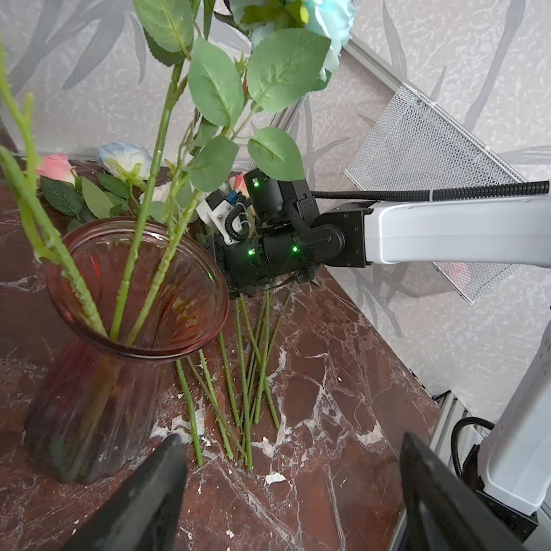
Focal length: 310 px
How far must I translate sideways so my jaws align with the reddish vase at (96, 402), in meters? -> Left by 0.133 m.
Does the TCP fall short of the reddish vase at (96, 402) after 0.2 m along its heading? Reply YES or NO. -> NO.
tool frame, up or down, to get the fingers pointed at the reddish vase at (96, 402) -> Down.
